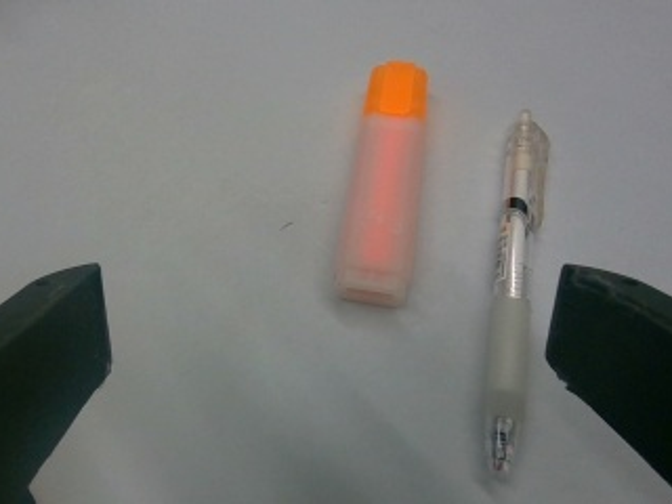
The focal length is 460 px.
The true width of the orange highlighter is 26 mm.
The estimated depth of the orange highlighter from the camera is 164 mm.
